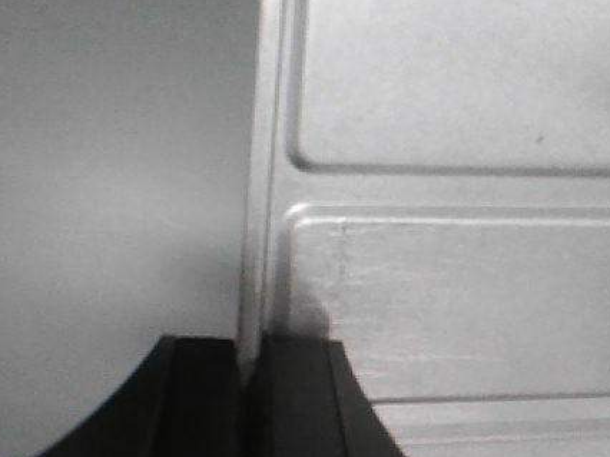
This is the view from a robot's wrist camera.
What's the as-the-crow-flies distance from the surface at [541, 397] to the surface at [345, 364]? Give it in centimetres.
5.3cm
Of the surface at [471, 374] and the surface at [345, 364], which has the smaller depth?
The surface at [345, 364]
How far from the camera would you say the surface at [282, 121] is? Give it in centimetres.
12.1cm
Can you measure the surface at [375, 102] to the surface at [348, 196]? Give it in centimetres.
1.7cm
